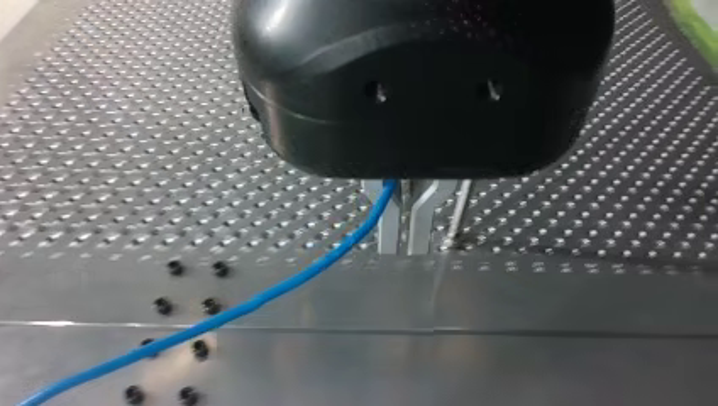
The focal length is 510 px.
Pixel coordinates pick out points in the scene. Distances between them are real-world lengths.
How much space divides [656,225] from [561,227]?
0.079m

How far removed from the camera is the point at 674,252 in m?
0.394

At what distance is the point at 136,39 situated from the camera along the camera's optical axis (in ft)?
1.850

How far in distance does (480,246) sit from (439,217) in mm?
40

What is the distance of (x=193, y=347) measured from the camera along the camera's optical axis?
31.1 cm

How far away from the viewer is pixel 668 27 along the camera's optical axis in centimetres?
66.4

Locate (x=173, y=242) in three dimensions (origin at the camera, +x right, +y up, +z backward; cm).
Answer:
(-13.7, -1.7, -37.1)

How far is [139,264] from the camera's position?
35.5cm

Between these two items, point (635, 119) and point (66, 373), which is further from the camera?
point (635, 119)

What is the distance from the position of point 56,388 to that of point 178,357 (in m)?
0.066

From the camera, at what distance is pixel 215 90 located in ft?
1.661

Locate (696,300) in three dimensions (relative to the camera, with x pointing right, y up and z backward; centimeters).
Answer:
(23.4, -5.7, -36.4)

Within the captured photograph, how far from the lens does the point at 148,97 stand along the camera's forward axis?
0.493 meters

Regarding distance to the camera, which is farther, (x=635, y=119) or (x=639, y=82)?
(x=639, y=82)

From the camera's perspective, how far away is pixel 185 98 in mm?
494

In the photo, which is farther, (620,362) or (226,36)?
(226,36)

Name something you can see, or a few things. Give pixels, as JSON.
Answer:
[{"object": "blue cable", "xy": [254, 300]}]

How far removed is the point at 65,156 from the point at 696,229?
51.8 cm
